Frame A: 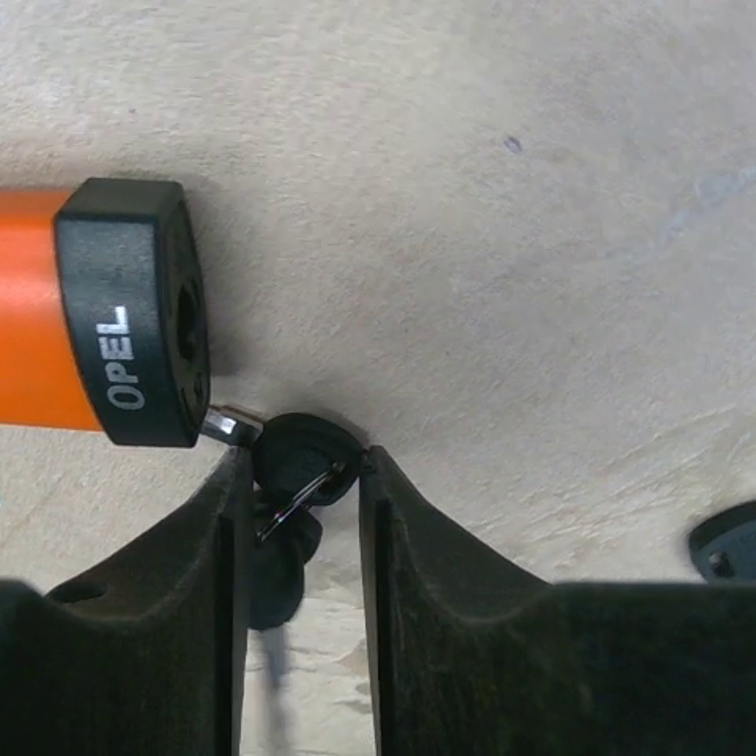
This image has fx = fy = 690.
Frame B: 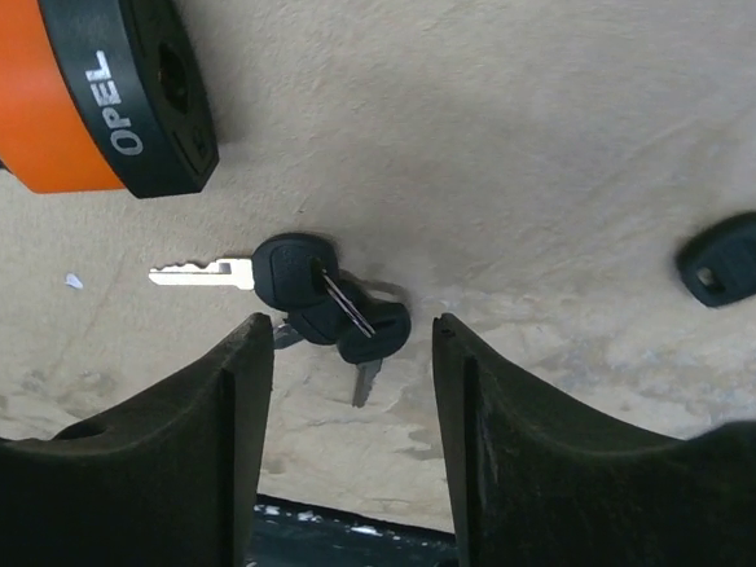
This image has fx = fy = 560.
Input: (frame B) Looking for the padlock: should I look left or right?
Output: left
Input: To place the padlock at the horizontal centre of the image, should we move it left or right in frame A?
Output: right
